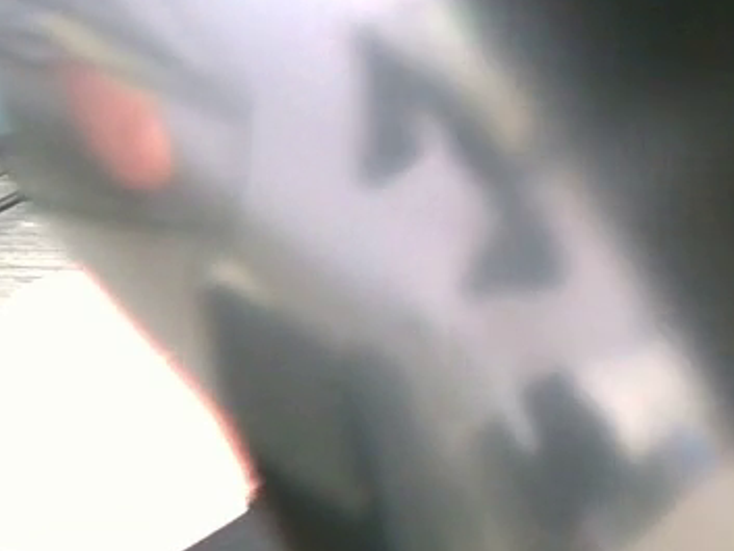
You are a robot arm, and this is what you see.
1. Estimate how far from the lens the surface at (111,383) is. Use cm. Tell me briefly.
It's roughly 34.5 cm from the lens.
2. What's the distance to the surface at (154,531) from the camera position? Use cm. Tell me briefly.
Somewhere near 31.0 cm.
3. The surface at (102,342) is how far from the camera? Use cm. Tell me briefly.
Its depth is about 35.5 cm.
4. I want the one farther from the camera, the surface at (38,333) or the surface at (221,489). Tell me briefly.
The surface at (38,333) is farther.
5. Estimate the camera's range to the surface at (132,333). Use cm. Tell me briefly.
35.6 cm or so.
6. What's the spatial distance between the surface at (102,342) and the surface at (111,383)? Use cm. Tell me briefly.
Straight line: 2.0 cm.
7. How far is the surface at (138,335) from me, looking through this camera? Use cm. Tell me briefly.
It's 35.5 cm away.
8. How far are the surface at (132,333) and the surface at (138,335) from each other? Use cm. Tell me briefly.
About 0.3 cm apart.
